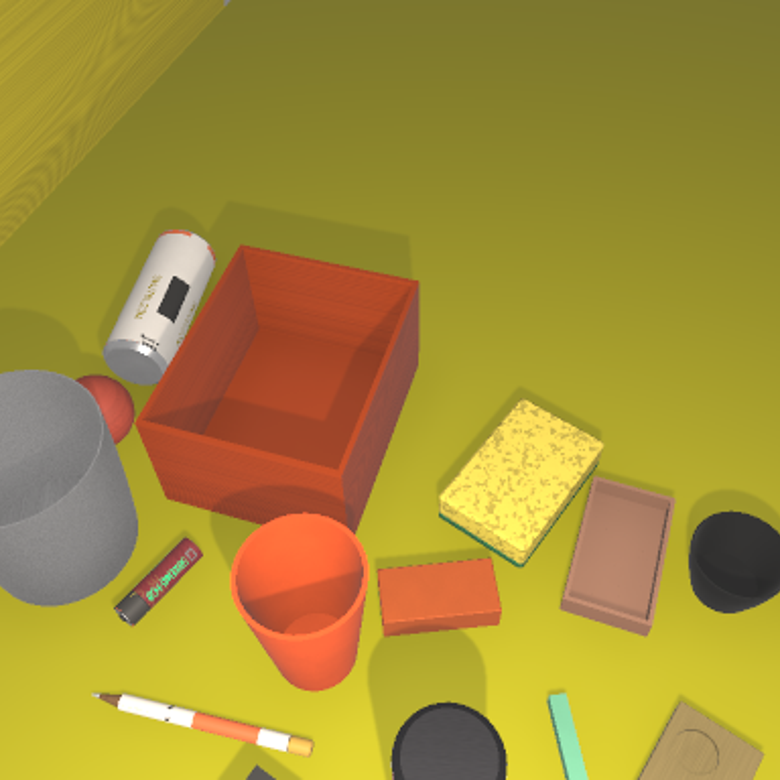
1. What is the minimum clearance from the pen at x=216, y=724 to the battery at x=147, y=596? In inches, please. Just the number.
1.7
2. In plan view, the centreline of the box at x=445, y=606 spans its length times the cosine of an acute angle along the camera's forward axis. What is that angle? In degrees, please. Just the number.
85
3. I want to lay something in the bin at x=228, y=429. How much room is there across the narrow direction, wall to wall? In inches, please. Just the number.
5.3
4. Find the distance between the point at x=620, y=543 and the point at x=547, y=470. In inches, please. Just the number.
2.8
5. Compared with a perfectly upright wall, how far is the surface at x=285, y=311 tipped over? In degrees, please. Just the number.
0
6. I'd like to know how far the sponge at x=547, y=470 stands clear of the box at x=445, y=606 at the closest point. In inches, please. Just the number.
0.6
